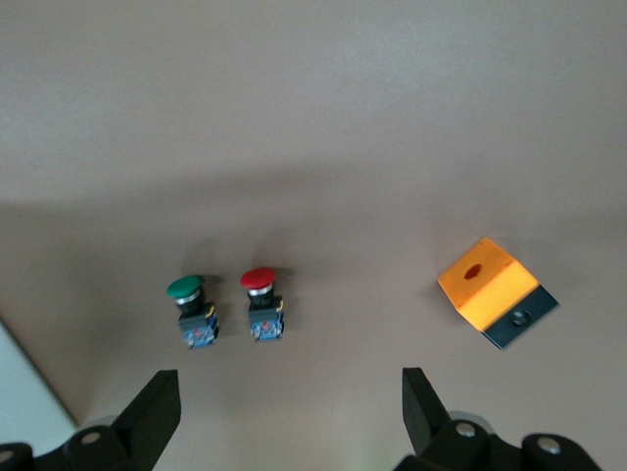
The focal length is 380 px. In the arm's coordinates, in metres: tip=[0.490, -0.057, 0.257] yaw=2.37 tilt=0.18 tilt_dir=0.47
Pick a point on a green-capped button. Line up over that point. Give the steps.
Green-capped button: at (189, 305)
Going straight down, the gripper lands at: (317, 222)
Error right in the picture ≈ -0.143 m
Error up in the picture ≈ -0.090 m
Picture right, in the arm's axes = (cos(yaw), sin(yaw)) = (cos(2.37), sin(2.37)) = (-0.717, 0.697)
Picture up, in the arm's axes = (-sin(yaw), cos(yaw)) = (-0.697, -0.717)
Move = error right * picture right + error up * picture up = -0.143 * (-0.717, 0.697) + (-0.090) * (-0.697, -0.717) = (0.165, -0.035) m
New position = tip + move = (0.490, -0.057) + (0.165, -0.035) = (0.655, -0.092) m
Distance to move = sqrt(0.165^2 + (-0.035)^2) = 0.169 m
Lined up already (within 0.02 m)? 0.169 >= 0.02, so no
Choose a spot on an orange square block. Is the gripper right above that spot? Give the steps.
Orange square block: at (495, 289)
Going straight down, the gripper lands at: (317, 222)
Error right in the picture ≈ 0.169 m
Error up in the picture ≈ -0.046 m
Picture right, in the arm's axes = (cos(yaw), sin(yaw)) = (cos(2.37), sin(2.37)) = (-0.717, 0.697)
Picture up, in the arm's axes = (-sin(yaw), cos(yaw)) = (-0.697, -0.717)
Move = error right * picture right + error up * picture up = 0.169 * (-0.717, 0.697) + (-0.046) * (-0.697, -0.717) = (-0.089, 0.151) m
New position = tip + move = (0.490, -0.057) + (-0.089, 0.151) = (0.401, 0.094) m
Distance to move = sqrt((-0.089)^2 + 0.151^2) = 0.175 m
Lined up (within 0.02 m)? 0.175 >= 0.02, so no
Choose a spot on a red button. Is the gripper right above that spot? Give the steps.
Red button: at (261, 294)
Going straight down, the gripper lands at: (317, 222)
Error right in the picture ≈ -0.060 m
Error up in the picture ≈ -0.074 m
Picture right, in the arm's axes = (cos(yaw), sin(yaw)) = (cos(2.37), sin(2.37)) = (-0.717, 0.697)
Picture up, in the arm's axes = (-sin(yaw), cos(yaw)) = (-0.697, -0.717)
Move = error right * picture right + error up * picture up = -0.060 * (-0.717, 0.697) + (-0.074) * (-0.697, -0.717) = (0.095, 0.011) m
New position = tip + move = (0.490, -0.057) + (0.095, 0.011) = (0.585, -0.046) m
Distance to move = sqrt(0.095^2 + 0.011^2) = 0.096 m
Lined up (within 0.02 m)? 0.096 >= 0.02, so no
